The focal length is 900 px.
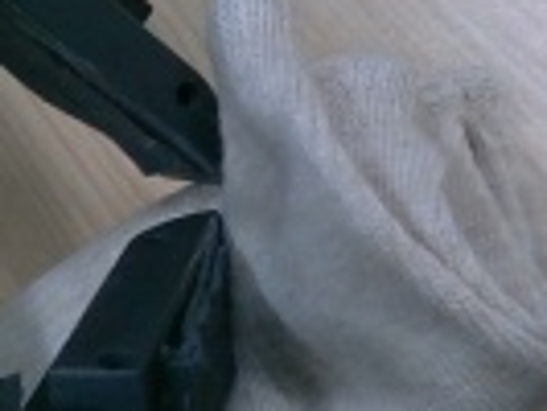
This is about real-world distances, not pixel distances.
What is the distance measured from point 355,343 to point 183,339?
0.049 ft

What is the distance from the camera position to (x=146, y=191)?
145 millimetres

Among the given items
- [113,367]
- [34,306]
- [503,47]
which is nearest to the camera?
[113,367]

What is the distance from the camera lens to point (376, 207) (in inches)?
2.92

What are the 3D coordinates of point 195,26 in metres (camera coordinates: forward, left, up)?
(0.155, 0.013, 0.031)

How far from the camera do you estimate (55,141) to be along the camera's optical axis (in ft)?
0.512

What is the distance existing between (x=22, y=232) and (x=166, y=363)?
0.087 m

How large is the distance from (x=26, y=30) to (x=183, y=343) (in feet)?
0.149

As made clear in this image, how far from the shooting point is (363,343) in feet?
0.253

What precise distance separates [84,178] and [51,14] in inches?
2.12

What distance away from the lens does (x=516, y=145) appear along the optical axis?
126 mm

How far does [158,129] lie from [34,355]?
29 millimetres

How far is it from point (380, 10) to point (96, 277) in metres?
0.069

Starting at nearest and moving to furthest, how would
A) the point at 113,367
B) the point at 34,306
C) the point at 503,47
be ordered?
1. the point at 113,367
2. the point at 34,306
3. the point at 503,47

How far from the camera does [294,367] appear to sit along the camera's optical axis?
3.27 inches

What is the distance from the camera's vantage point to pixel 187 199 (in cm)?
10.4

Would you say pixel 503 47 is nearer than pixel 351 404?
No

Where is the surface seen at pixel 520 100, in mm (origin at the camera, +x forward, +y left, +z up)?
(128, -36, 15)

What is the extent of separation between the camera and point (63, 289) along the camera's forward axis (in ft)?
0.336

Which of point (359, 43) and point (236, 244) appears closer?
point (236, 244)

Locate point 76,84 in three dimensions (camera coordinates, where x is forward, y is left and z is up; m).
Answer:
(0.109, 0.023, 0.014)

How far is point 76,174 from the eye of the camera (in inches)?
5.96

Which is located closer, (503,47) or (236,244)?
(236,244)
